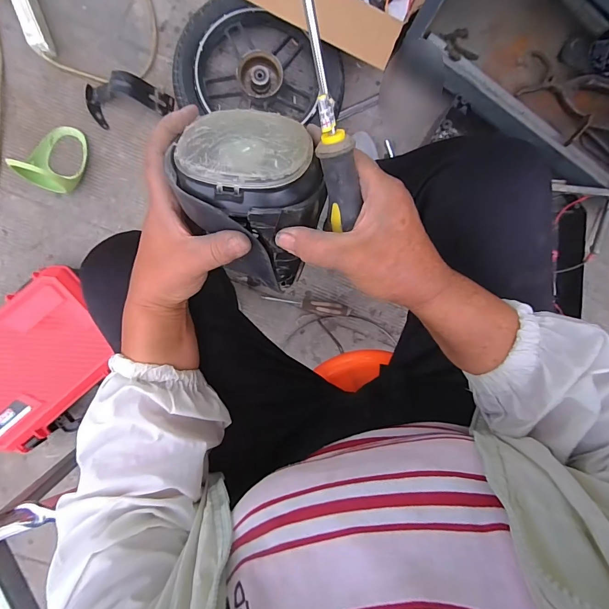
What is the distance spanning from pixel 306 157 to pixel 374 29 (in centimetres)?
67.4

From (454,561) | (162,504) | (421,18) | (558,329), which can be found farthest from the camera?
(421,18)

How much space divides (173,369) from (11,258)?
783 millimetres

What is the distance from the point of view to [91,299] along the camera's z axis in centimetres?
36.6

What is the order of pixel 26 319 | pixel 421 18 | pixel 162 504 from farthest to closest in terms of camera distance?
pixel 26 319, pixel 421 18, pixel 162 504

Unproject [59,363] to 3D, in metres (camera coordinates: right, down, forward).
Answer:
(-0.529, 0.127, 0.762)

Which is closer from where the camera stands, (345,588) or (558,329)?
(345,588)

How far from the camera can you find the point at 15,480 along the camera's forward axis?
87.1cm

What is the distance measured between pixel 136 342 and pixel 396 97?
796 mm

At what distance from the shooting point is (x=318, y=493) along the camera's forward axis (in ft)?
0.780

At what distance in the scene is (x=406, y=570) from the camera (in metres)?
0.194

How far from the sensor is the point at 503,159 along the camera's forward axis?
1.248 feet

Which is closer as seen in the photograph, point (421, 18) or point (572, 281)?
point (421, 18)

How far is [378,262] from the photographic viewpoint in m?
0.243

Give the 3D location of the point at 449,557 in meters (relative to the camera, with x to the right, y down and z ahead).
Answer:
(0.079, 0.138, 0.193)

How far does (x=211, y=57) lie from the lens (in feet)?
2.648

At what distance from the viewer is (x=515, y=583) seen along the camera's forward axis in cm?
17.2

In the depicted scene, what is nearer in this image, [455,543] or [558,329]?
[455,543]

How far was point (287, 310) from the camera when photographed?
0.848m

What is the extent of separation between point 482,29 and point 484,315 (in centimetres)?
82.9

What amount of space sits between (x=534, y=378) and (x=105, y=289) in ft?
1.328

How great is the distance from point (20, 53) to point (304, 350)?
3.045 feet

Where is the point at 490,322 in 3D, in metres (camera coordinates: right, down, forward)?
(0.136, 0.013, 0.258)
